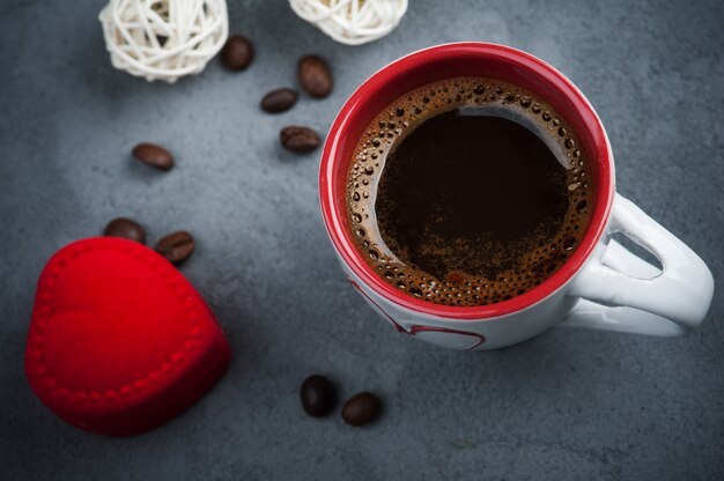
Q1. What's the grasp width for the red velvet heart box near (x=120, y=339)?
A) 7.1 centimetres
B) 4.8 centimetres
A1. B) 4.8 centimetres

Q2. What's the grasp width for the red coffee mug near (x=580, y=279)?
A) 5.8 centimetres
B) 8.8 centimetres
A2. A) 5.8 centimetres

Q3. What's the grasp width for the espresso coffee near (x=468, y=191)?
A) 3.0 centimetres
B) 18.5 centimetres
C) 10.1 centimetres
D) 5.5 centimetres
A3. D) 5.5 centimetres

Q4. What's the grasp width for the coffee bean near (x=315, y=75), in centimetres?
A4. 0.9 centimetres

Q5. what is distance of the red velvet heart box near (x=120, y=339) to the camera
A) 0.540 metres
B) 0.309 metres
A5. B) 0.309 metres

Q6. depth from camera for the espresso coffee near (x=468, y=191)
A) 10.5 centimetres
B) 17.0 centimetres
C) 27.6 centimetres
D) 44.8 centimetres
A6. C) 27.6 centimetres

